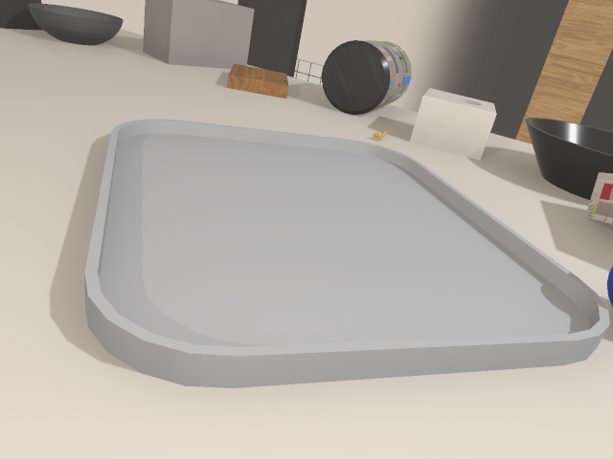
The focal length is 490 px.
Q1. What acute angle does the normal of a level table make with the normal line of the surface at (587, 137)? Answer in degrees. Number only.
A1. 55

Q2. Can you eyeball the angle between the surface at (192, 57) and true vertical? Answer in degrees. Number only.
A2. 0

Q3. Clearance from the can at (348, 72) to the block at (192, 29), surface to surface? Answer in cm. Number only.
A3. 14.3

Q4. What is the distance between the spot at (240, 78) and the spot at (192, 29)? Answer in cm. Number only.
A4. 12.0

